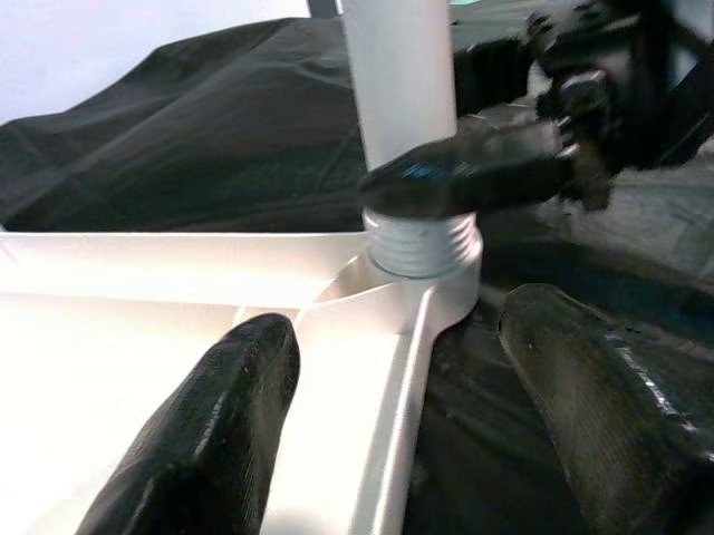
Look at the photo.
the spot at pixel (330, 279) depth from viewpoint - 23.3 centimetres
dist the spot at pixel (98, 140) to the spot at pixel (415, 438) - 41.1 centimetres
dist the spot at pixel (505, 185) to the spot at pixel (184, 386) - 12.2 centimetres
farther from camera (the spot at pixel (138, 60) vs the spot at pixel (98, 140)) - the spot at pixel (138, 60)
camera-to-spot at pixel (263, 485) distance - 7.8 centimetres
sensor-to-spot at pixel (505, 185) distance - 15.4 centimetres
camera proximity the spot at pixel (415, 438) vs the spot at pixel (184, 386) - the spot at pixel (184, 386)
